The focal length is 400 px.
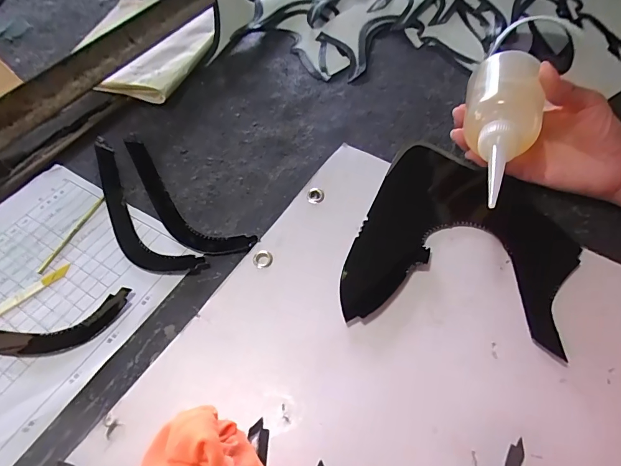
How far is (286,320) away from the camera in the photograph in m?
0.30

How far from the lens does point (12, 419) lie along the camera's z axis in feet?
0.90

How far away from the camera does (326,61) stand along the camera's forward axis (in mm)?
491

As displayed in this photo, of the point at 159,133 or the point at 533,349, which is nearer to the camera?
the point at 533,349

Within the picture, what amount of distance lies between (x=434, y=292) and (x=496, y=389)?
0.08 metres

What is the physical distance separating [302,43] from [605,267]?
16.68 inches

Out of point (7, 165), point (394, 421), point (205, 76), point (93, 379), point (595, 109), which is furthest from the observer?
point (205, 76)

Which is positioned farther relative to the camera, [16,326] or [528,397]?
[16,326]

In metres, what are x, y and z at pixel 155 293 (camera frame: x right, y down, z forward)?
(-0.127, 0.049, 0.327)

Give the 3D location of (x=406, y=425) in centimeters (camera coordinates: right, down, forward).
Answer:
(6.3, 12.5, 26.1)

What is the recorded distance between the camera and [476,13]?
0.51 m

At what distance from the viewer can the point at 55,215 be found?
0.38 metres

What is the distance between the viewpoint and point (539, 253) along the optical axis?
327mm

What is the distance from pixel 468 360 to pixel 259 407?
0.493 ft

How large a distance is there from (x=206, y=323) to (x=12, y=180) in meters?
0.28

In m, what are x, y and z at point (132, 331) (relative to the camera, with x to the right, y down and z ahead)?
(-0.138, 0.077, 0.310)

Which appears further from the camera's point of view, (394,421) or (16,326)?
(16,326)

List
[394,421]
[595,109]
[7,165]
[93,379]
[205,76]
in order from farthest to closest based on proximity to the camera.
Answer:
[205,76] → [7,165] → [595,109] → [93,379] → [394,421]

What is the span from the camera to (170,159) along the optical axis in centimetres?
42.1

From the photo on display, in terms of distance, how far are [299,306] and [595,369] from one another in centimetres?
21.1

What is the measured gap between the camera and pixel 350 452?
25.3 centimetres

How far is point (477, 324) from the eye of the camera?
29.7 cm

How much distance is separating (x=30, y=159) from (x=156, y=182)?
0.16 m
